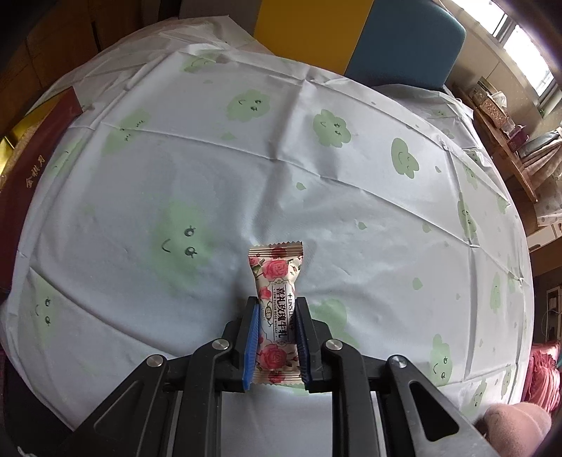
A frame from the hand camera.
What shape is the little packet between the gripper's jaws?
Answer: A long, narrow rectangle
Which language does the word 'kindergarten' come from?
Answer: German
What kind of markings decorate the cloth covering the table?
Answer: Green blobs, some with smiley faces
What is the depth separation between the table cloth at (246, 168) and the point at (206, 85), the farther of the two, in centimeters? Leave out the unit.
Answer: 3.2
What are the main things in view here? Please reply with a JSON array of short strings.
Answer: ["tablecloth", "small wrapped packet", "black gripper", "dark red box", "yellow and blue chair back or panel", "window", "wooden shelf with items"]
